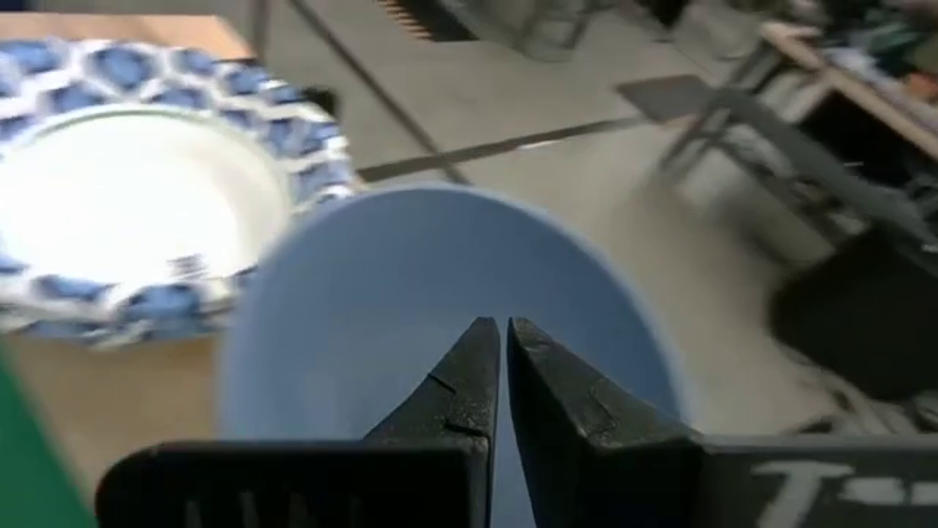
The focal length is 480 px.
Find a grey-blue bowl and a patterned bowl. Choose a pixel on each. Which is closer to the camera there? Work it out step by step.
Grey-blue bowl: at (415, 258), depth: about 19.2 cm
Patterned bowl: at (170, 153), depth: about 26.9 cm
Compare the depths: 19.2 < 26.9
Closer: grey-blue bowl
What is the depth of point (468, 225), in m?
0.194
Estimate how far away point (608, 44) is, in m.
3.597
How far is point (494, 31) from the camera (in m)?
2.983
